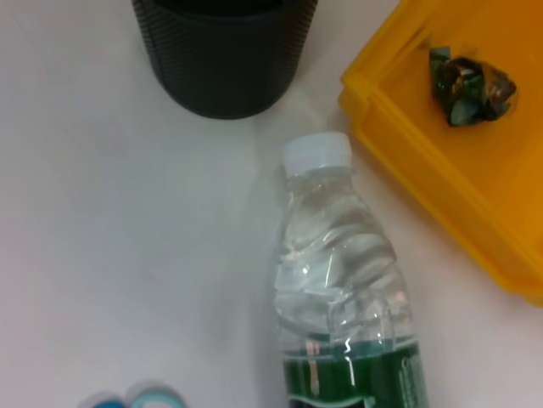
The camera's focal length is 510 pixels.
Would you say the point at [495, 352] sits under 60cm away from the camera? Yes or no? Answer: yes
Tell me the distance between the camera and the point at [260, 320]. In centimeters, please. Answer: About 25.5cm from the camera.
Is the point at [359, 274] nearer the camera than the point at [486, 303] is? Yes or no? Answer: yes
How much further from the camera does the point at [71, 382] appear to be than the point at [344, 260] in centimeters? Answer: 3.4cm behind.
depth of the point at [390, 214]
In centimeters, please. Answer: It's about 27.2cm away.
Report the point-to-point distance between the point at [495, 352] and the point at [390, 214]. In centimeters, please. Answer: Around 8.7cm, point to point.
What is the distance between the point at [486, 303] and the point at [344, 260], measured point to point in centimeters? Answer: About 10.6cm, straight-line.
